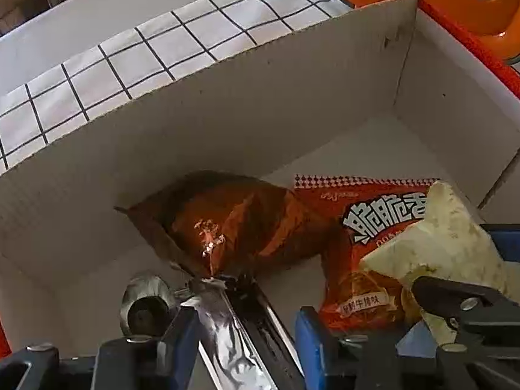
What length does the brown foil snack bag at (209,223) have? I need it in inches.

4.1

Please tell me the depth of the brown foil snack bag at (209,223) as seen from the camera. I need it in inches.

7.9

